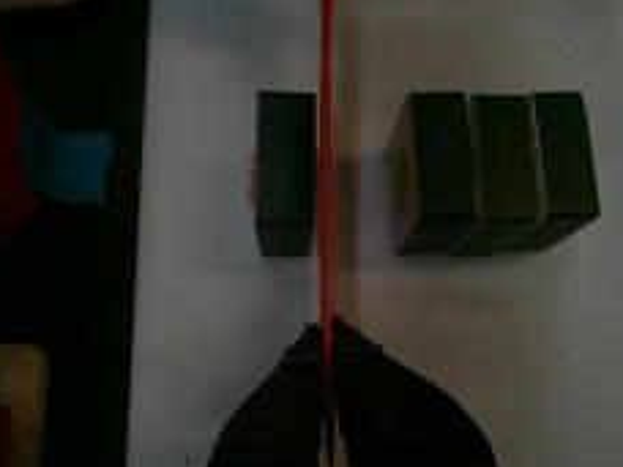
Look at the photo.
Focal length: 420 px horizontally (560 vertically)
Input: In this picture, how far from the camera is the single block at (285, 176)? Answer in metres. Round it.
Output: approximately 0.12m
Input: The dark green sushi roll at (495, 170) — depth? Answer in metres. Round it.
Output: approximately 0.12m
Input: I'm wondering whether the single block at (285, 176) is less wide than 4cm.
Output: yes
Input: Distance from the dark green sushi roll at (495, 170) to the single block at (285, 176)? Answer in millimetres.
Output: approximately 62mm
